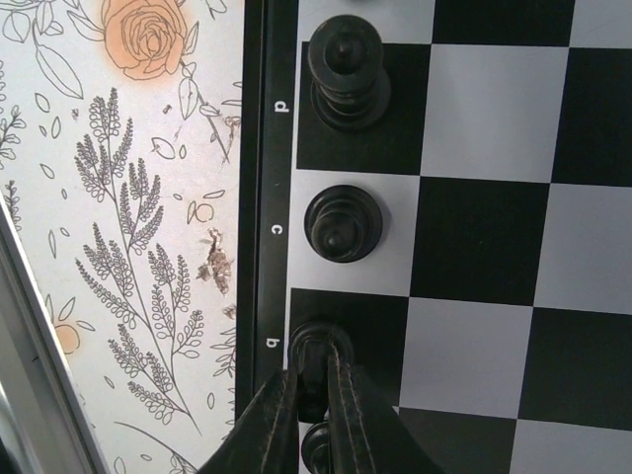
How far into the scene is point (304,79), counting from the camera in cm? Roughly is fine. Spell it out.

eleven centimetres

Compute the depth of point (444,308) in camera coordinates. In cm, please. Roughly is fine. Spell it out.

eleven centimetres

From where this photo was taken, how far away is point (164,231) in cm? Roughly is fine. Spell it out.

thirteen centimetres

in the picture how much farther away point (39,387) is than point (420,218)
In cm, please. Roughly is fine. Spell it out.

four centimetres

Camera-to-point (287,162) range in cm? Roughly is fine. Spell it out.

eleven centimetres

